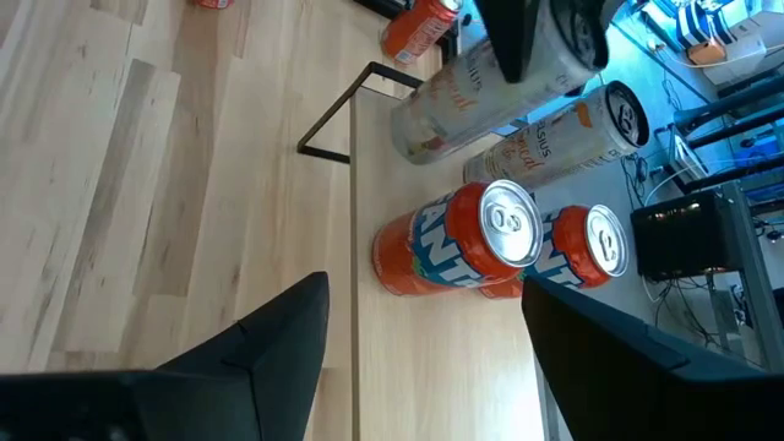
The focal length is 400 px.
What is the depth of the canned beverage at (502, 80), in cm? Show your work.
Actual size: about 16.9 cm
Edge pixels: (397, 147), (597, 20)
Apparent size = sqrt((597 - 397)^2 + (147 - 20)^2) = 237 px
Depth = focal length * actual size / apparent size = 400 * 16.9 / 237 = 28.5 cm
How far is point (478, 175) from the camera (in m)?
0.38
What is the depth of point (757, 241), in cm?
233.1
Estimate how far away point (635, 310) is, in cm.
240.6
